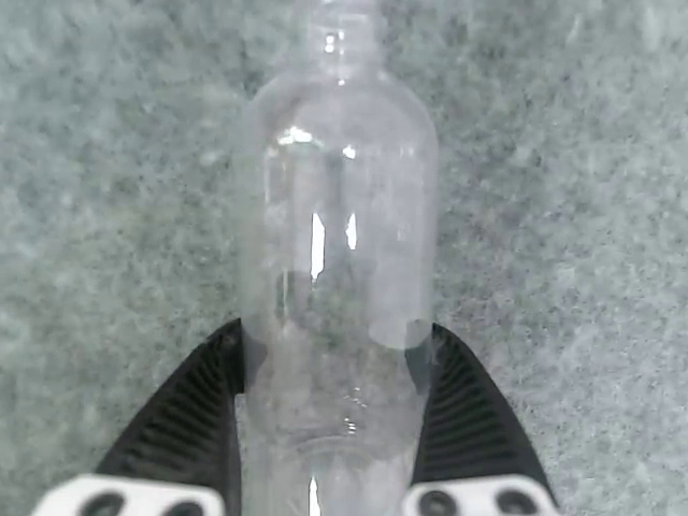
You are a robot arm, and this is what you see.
Q1. Camera-to-pixel [6, 460] range (cm)? Leave out the unit.
A1. 13.1

Q2. Camera-to-pixel [33, 354] range (cm)? Leave out the unit.
A2. 12.6

Q3. Camera-to-pixel [40, 233] range (cm)? Leave out the unit.
A3. 12.1

Q4. Camera-to-pixel [33, 370] range (cm)? Leave out the unit.
A4. 12.7

Q5. Camera-to-pixel [109, 498] range (cm)? Leave out the unit.
A5. 7.4

Q6. Camera-to-pixel [512, 459] range (cm)? Leave out the unit.
A6. 8.6

Q7. What is the distance between pixel [28, 76] and pixel [33, 354], measured point to point (cm)? Leave out the unit.
A7. 6.9

Q8. In the actual world, pixel [40, 233] is how far from pixel [33, 370] (cm)? Leave out the unit.
A8. 3.7

